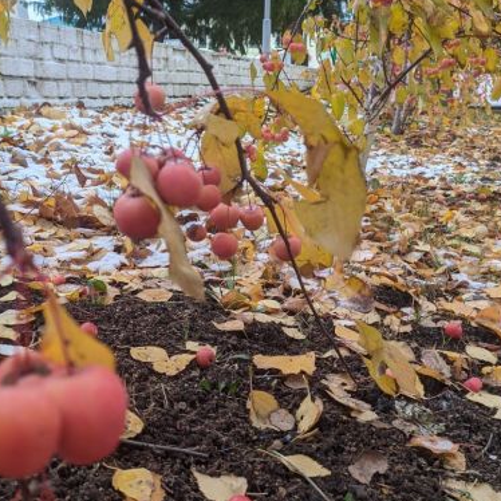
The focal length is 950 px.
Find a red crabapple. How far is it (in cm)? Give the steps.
Location: (16, 430)
Opposite edges: (2, 386), (30, 474)
Apparent size = √((30 - 2)² + (474 - 386)²) = 92 px
Real size ≈ 2.2 cm
Depth = focal length × real size / apparent size = 950 × 2.2 / 92 = 22.7 cm
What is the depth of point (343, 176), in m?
0.347
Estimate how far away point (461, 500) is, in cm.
51.4
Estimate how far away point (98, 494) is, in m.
0.469
